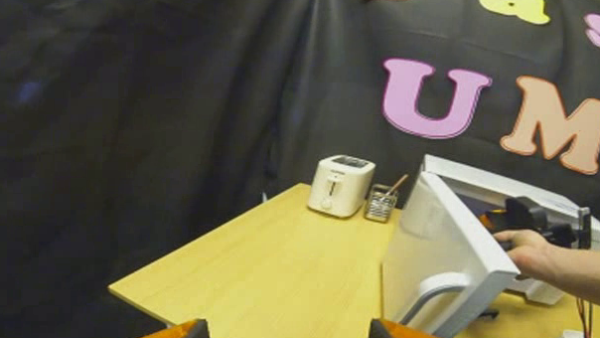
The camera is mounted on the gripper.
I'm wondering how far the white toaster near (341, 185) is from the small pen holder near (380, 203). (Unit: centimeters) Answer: ~15.6 centimeters.
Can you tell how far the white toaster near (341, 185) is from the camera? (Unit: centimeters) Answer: ~77.0 centimeters.
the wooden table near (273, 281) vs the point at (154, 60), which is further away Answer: The point at (154, 60).
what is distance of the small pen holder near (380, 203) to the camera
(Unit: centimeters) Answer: ~84.6 centimeters.
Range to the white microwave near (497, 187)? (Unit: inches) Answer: ~20.4 inches.
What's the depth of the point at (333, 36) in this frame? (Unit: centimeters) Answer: ~90.1 centimeters.
